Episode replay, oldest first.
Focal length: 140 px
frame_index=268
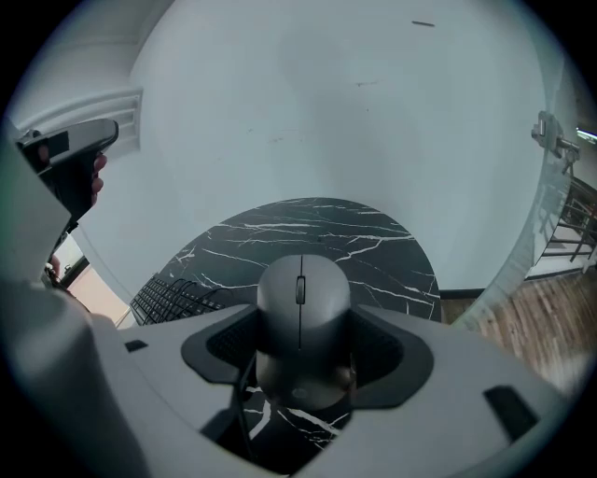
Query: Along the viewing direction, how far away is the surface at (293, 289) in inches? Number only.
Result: 3.5
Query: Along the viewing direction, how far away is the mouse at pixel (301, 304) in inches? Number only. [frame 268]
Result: 3.3
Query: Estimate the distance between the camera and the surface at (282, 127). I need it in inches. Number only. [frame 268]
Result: 19.6
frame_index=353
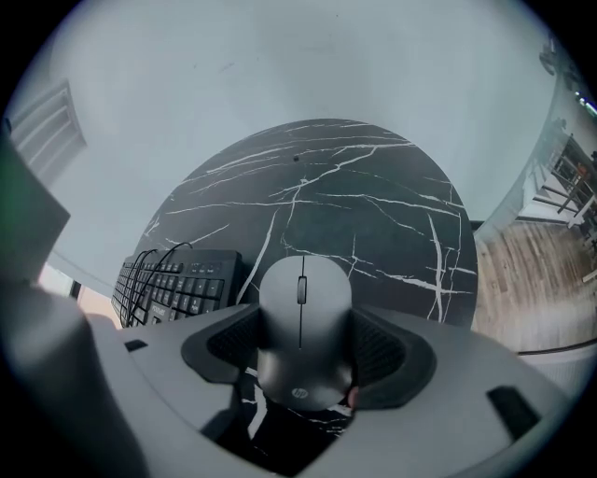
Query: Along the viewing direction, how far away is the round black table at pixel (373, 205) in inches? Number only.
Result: 6.0
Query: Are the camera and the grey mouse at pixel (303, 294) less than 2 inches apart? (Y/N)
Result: N
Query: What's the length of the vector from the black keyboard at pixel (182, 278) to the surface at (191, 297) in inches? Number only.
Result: 1.3
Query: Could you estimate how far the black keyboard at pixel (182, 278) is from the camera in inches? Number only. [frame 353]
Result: 5.2
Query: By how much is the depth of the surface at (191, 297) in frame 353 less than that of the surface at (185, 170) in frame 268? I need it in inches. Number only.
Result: 27.5
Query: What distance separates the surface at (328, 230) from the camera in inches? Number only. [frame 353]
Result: 5.9
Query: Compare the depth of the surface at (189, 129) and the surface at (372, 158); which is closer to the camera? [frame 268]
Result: surface at (372, 158)
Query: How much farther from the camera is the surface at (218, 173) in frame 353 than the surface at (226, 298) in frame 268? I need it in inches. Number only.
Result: 4.7
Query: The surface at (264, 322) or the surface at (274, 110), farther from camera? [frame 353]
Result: surface at (274, 110)
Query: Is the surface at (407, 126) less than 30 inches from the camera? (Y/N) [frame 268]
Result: Y
